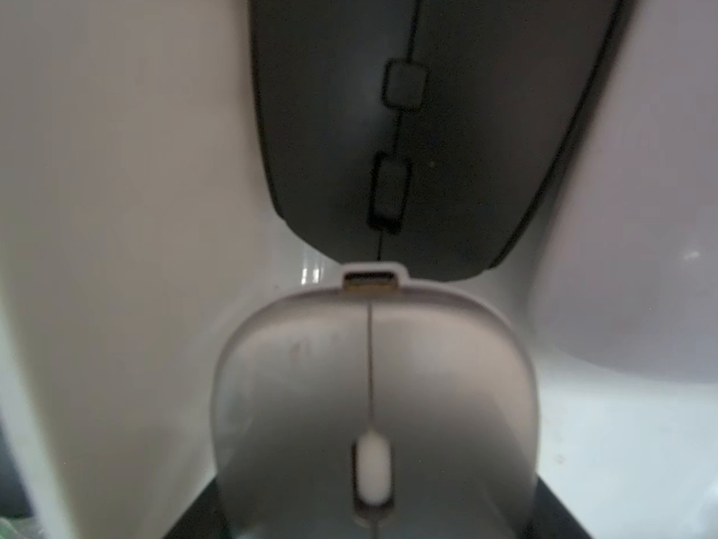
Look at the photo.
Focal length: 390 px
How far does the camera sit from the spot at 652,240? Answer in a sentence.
The depth of the spot at 652,240 is 2.7 inches.
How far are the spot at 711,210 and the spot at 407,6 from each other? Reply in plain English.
Straight-line distance, the spot at 711,210 to the spot at 407,6: 2.4 inches.
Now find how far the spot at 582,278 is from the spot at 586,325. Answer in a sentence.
The 3D distance between the spot at 586,325 and the spot at 582,278 comes to 0.4 inches.
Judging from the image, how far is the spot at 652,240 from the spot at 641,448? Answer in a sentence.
The direct distance between the spot at 652,240 and the spot at 641,448 works out to 2.8 inches.
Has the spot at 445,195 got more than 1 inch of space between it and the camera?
yes
